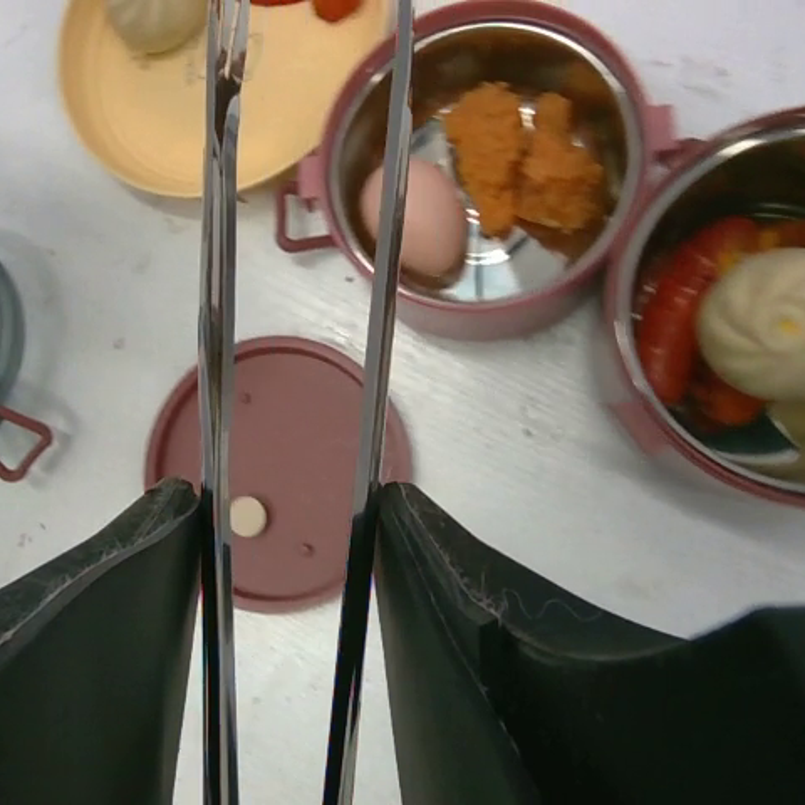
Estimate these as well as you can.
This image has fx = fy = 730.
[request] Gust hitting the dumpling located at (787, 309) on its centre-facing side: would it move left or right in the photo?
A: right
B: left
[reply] A
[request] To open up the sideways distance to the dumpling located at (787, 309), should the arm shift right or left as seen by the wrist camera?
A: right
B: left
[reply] B
